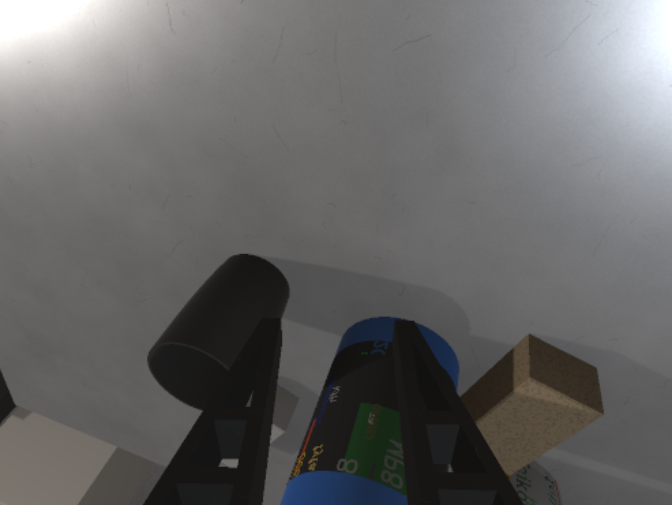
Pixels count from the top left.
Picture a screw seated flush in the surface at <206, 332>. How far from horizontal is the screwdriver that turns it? about 0 degrees
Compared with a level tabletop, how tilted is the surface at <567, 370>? about 90 degrees
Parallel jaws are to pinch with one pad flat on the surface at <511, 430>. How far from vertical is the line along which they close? about 0 degrees
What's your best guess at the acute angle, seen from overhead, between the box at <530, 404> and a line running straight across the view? about 68 degrees
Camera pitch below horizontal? about 49 degrees
